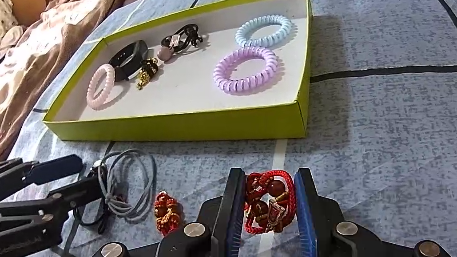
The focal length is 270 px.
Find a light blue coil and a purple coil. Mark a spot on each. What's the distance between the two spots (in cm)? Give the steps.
Light blue coil: at (285, 24), depth ~ 24.3 cm
Purple coil: at (230, 86), depth ~ 20.9 cm
Offset in the image plane ~ 7.5 cm
Depth offset = 24.3 - 20.9 = 3.4 cm
Straight-line distance = sqrt(offset in the image plane**2 + depth offset**2) = sqrt(7.5**2 + 3.4**2) = 8.2 cm
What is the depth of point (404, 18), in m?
0.219
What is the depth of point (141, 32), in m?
0.303
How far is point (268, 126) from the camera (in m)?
0.163
